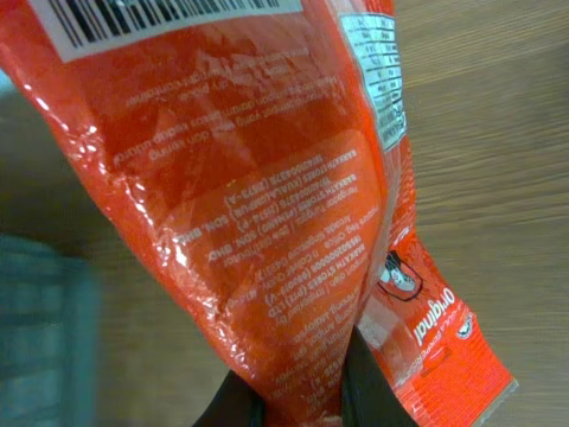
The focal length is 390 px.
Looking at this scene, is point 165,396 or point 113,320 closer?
point 165,396

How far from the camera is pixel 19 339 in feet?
0.972

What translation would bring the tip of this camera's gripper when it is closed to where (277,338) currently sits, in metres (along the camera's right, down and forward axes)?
(-0.006, -0.012, -0.027)

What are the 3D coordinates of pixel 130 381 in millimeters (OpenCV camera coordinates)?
(-134, 147, 345)

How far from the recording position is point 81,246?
402 mm

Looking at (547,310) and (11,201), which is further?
(11,201)

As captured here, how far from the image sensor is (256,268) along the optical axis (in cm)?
6.7

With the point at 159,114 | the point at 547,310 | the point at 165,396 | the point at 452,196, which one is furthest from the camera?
the point at 165,396

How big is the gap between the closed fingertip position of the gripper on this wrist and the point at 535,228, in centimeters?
19.2

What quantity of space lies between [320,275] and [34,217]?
0.471 metres

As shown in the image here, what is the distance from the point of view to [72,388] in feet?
1.105

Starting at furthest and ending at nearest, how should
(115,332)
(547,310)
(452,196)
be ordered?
(115,332) → (452,196) → (547,310)

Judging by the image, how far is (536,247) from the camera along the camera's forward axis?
21.7cm

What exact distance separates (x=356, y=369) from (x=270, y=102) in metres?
0.051

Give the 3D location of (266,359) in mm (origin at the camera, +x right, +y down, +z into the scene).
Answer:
(-3, 26, 67)

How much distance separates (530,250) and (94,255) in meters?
0.377

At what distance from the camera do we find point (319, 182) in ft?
0.242

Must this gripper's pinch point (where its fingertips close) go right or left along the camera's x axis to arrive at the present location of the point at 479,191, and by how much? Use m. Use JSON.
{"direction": "right", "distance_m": 0.119}

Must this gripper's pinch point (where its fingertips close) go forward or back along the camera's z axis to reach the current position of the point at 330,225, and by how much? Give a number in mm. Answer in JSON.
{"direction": "back", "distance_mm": 21}

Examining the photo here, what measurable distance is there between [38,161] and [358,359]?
49.6cm

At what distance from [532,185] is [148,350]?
0.323 meters

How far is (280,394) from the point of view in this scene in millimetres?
69

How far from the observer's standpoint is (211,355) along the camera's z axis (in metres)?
0.310

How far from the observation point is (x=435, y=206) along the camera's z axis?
0.247 meters

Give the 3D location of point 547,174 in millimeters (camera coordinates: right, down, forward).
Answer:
(157, -23, 220)

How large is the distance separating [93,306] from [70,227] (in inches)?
3.75

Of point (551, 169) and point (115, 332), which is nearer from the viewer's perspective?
point (551, 169)
